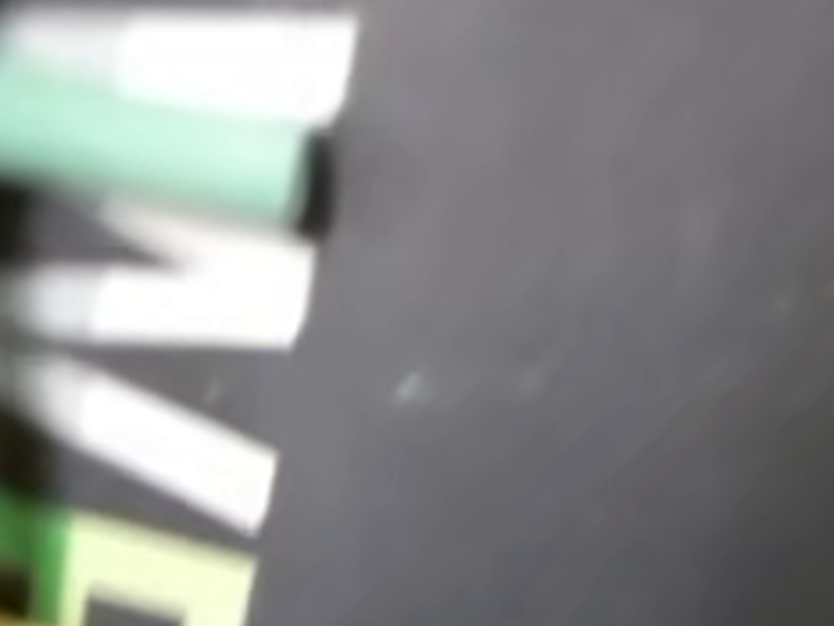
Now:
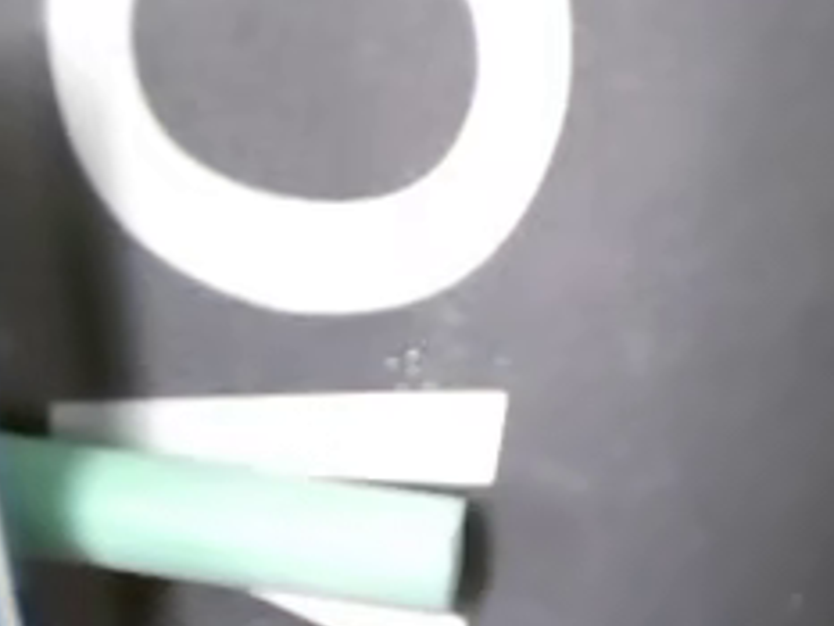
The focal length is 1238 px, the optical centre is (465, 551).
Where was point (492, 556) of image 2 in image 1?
[335, 191]
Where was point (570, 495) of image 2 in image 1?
[406, 132]
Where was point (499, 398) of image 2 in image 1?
[343, 37]
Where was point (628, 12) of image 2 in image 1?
out of view
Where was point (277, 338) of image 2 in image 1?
out of view
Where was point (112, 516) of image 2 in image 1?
out of view
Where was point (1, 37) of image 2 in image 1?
out of view
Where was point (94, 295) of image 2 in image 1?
out of view
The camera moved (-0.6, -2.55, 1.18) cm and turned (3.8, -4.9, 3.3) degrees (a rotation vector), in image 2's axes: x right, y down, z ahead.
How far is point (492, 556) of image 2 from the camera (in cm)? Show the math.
Same point in image 1: (335, 191)
Lens distortion: small
Without the rotation = (335, 191) rotated by (-3.8, 4.9, -3.3) degrees = (425, 285)
Shift in y = 285 - 556 = -271 px
Pixels from centre = 285 - 551 = -266 px
Depth = (focal length * move down - pixels from centre * move ahead) / shift = (1238 * (-2.55) - (-266) * 1.18) / (-271) = (-3156.9 - (-313.88)) / (-271) = -2843.02 / (-271) = 10.5 cm
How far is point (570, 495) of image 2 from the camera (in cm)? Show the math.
Same point in image 1: (406, 132)
Lens distortion: small
Without the rotation = (406, 132) rotated by (-3.8, 4.9, -3.3) degrees = (491, 223)
Shift in y = 223 - 495 = -272 px
Pixels from centre = 223 - 551 = -328 px
Depth = (focal length * move down - pixels from centre * move ahead) / shift = (1238 * (-2.55) - (-328) * 1.18) / (-272) = (-3156.9 - (-387.04)) / (-272) = -2769.86 / (-272) = 10.2 cm
